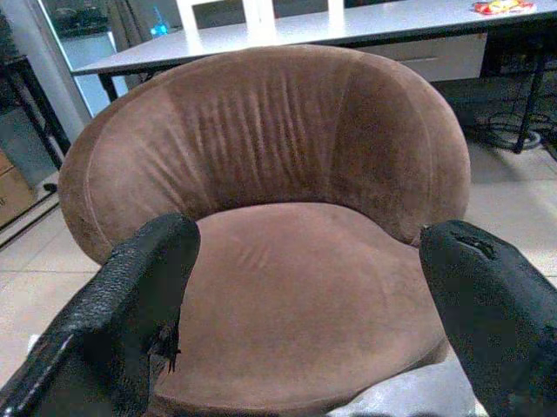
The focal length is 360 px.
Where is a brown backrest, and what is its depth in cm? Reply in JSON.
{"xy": [283, 123], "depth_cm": 85.4}
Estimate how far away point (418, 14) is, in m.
1.049
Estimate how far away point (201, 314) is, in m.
0.619
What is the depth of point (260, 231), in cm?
80.8
